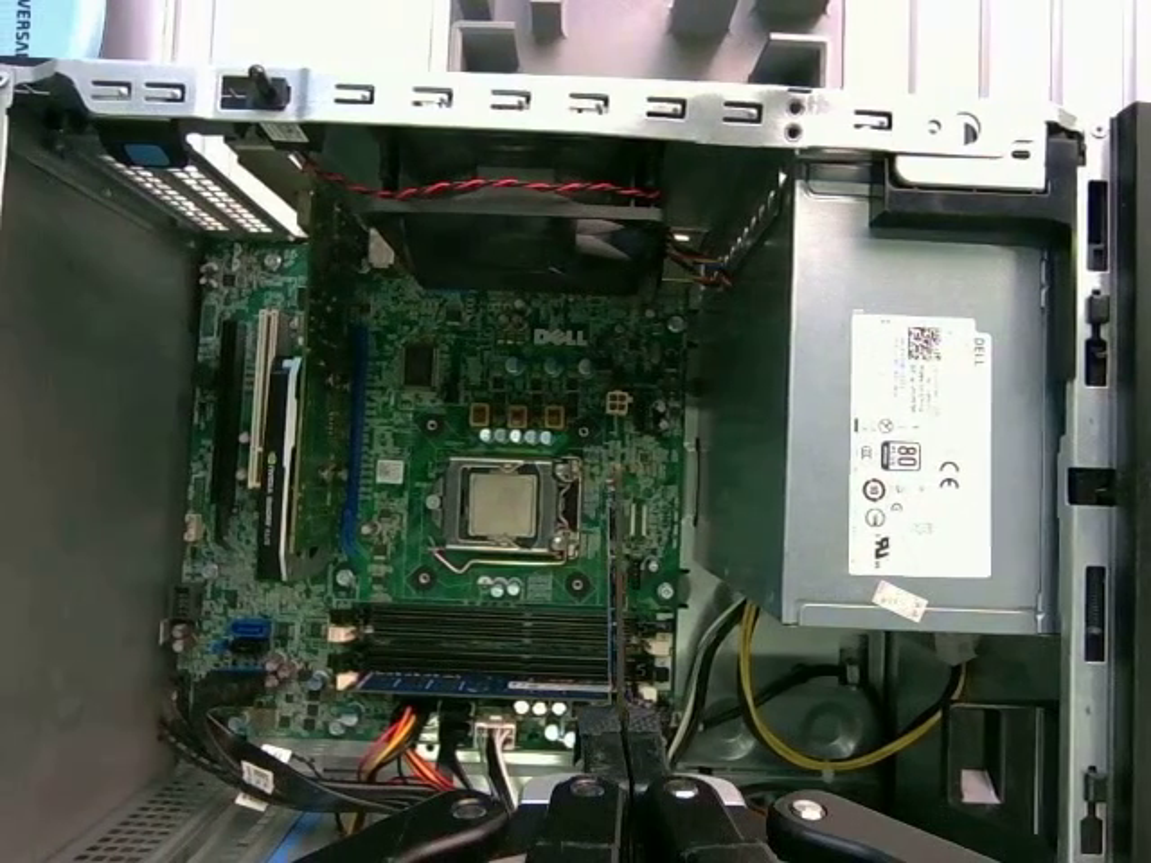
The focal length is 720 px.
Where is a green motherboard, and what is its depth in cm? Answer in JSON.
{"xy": [437, 471], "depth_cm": 35.0}
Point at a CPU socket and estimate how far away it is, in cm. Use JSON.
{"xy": [506, 504], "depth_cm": 34.5}
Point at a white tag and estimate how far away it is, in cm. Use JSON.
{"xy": [921, 369], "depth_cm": 21.2}
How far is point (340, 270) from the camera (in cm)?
31.5
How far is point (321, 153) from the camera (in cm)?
22.2
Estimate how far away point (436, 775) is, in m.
0.297
